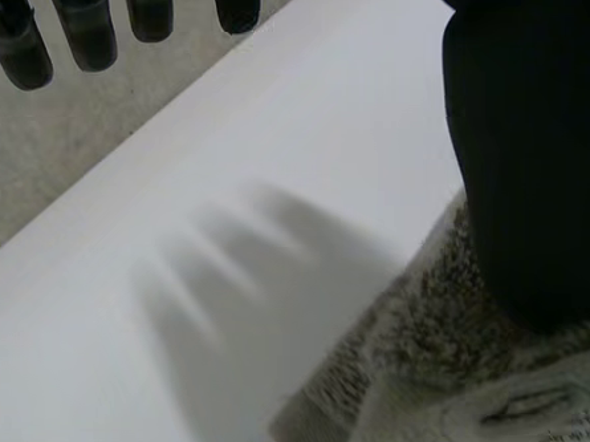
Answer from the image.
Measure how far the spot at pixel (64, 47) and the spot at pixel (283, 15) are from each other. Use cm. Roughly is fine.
24 centimeters.
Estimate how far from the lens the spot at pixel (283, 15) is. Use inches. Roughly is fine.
23 inches.
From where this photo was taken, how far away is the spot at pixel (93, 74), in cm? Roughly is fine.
54 centimeters.
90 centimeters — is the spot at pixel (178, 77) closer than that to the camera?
Yep.
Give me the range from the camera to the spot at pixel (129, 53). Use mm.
553 millimeters.
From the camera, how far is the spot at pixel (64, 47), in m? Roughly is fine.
0.52 meters.
